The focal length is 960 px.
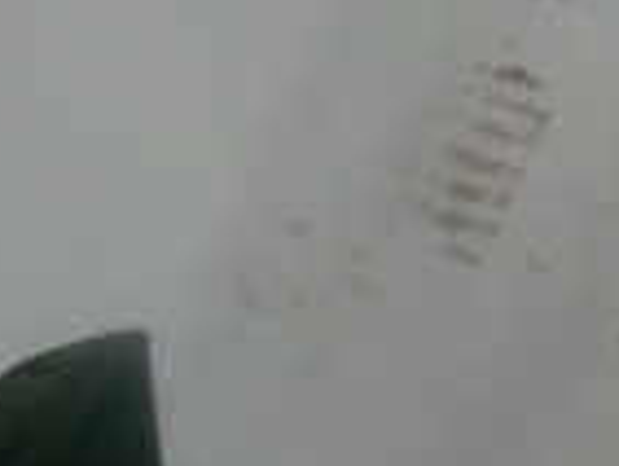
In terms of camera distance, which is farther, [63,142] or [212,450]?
[63,142]

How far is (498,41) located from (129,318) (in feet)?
0.547

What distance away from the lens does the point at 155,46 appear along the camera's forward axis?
1.236ft

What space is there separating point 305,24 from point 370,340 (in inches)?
4.69

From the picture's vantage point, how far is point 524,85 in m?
0.336

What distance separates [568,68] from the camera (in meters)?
0.332

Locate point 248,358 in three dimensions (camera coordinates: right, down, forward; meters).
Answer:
(-0.021, 0.045, 0.347)

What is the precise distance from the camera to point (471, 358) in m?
0.325

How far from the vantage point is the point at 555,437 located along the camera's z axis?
31.2cm

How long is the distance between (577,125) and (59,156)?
0.631ft

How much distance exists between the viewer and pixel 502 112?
33.6 cm

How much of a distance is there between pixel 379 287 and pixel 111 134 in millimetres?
118

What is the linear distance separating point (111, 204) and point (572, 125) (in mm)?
171

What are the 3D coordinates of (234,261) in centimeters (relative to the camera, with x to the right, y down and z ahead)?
(-2.5, 1.1, 35.4)

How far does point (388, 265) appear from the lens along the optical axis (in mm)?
338

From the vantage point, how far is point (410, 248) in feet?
1.106

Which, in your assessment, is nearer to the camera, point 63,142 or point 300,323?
point 300,323

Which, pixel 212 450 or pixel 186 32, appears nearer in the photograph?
pixel 212 450

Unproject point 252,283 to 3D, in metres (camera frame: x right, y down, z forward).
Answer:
(-0.019, 0.019, 0.351)

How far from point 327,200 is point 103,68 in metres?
0.101

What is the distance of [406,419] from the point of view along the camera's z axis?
328 millimetres
